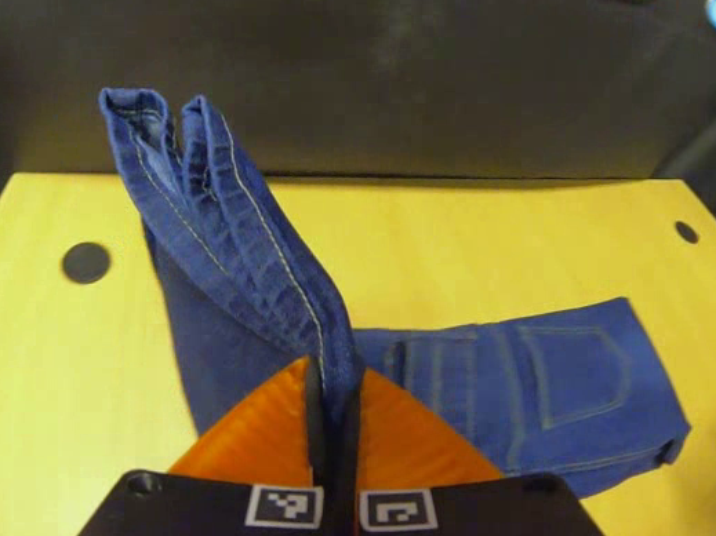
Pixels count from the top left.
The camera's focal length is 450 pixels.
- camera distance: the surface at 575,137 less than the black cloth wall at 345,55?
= No.
